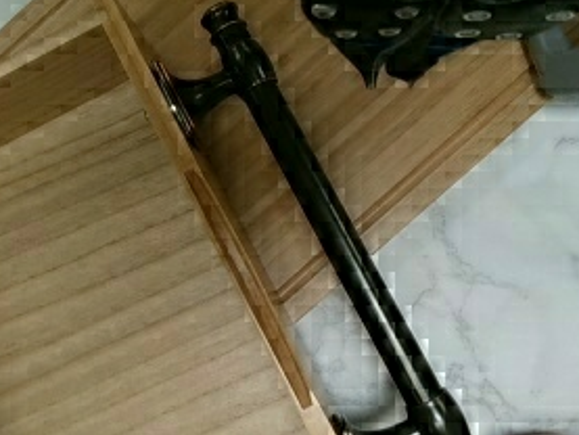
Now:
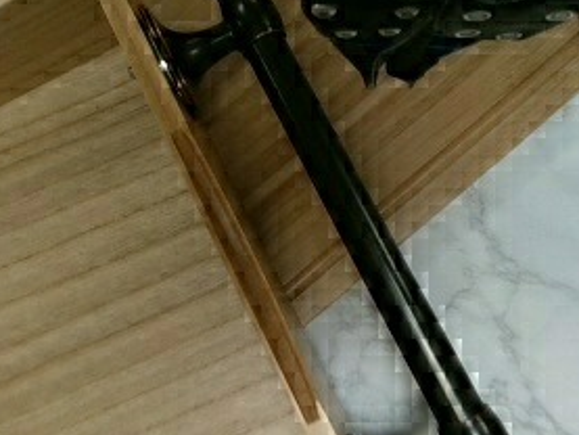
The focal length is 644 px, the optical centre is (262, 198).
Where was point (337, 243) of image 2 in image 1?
[321, 255]
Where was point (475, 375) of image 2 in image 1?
[437, 361]
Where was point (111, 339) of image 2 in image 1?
[130, 338]
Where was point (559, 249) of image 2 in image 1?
[507, 255]
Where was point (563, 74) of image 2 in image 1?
[511, 107]
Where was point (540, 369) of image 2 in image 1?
[491, 354]
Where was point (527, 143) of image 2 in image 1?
[482, 164]
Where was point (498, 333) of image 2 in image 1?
[456, 326]
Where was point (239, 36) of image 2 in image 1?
[238, 83]
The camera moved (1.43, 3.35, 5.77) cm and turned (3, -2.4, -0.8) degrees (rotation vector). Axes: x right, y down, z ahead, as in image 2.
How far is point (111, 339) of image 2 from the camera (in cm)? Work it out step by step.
Same point in image 1: (130, 338)
Lens distortion: small
With the camera's turn undone = (130, 338) rotated by (-3, 2.4, 0.8) degrees = (154, 371)
Shift in x = 154 - 111 = 43 px
Pixels from centre = 154 - 262 = -108 px
Depth = (focal length · move right - pixels from centre · move ahead) / shift = (644 · 1.43 - (-108) · 5.77) / 43 = (920.92 - (-623.16)) / 43 = 1544.08 / 43 = 35.9 cm
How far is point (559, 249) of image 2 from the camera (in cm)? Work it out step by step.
Same point in image 1: (507, 255)
Lens distortion: small
With the camera's turn undone = (507, 255) rotated by (-3, 2.4, 0.8) degrees = (539, 294)
Shift in y = 294 - 249 = 45 px
Pixels from centre = 294 - 198 = 96 px
Depth = (focal length · move down - pixels from centre · move ahead) / shift = (644 · 3.35 - 96 · 5.77) / 45 = (2157.4 - 553.92) / 45 = 1603.48 / 45 = 35.6 cm
